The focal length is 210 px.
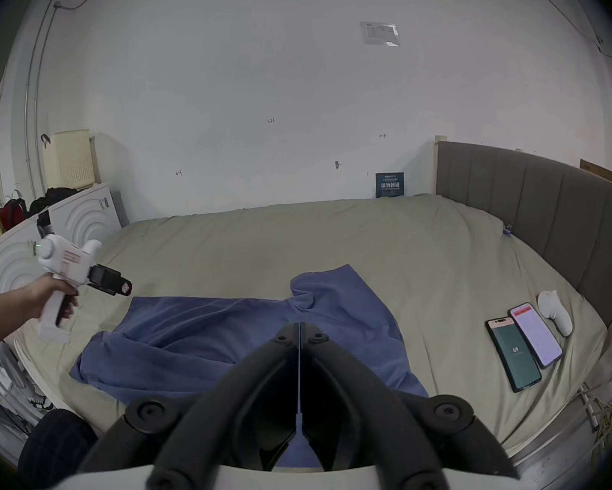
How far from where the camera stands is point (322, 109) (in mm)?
990

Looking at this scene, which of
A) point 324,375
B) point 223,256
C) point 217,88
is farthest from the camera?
point 217,88

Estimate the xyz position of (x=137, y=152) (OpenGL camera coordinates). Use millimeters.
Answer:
(-1166, 628, -1071)

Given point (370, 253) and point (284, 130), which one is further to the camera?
point (284, 130)

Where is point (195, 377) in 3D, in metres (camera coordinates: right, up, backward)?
(-0.177, -0.218, -0.273)

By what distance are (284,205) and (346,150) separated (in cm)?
46.0

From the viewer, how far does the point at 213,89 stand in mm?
924

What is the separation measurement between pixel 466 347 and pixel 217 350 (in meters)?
0.436

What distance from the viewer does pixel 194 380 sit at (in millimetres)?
267

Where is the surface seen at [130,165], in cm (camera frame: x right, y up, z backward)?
(-126.3, 55.7, -111.1)

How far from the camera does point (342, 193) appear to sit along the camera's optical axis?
1.194 metres

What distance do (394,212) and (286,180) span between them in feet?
2.058

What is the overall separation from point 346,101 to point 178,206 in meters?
1.228

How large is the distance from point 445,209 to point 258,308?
830 mm

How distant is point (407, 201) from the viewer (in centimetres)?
95.9

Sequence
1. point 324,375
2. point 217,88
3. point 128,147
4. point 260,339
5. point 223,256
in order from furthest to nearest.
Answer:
point 128,147 > point 217,88 > point 223,256 > point 260,339 > point 324,375

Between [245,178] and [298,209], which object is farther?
[245,178]

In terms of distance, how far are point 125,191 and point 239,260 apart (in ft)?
4.516

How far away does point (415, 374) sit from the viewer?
263mm

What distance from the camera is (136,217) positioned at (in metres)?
1.292

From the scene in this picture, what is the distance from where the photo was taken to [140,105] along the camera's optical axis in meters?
0.919

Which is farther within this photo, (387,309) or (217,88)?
(217,88)

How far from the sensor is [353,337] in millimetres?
332
